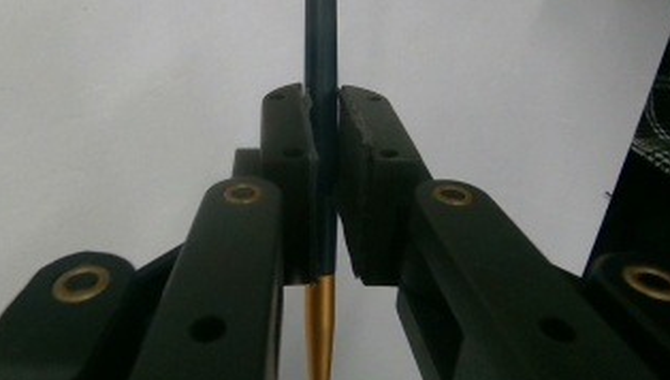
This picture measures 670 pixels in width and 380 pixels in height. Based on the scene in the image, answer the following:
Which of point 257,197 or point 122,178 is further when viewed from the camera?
point 122,178

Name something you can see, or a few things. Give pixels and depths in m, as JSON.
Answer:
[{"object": "pen", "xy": [323, 30], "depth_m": 0.117}]

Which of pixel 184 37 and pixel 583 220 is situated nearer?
pixel 184 37

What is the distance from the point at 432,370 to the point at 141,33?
15.9 cm

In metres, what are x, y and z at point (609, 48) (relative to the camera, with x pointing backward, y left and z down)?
(-0.234, -0.133, -0.069)

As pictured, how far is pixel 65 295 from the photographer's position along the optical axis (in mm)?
58

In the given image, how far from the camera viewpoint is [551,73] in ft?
0.719

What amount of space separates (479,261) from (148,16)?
163 millimetres

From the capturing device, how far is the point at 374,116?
4.01 inches

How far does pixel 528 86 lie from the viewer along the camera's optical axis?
21.4cm

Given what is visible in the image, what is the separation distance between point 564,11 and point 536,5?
15mm

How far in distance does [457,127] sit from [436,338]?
0.135 meters

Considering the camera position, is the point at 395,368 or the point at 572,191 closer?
the point at 395,368

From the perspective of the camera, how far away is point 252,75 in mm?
180

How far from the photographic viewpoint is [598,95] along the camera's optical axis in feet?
0.734

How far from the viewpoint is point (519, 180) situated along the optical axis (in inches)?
7.89

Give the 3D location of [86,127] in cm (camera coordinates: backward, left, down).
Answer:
(-15.9, 9.0, -2.3)

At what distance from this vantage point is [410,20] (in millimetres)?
205
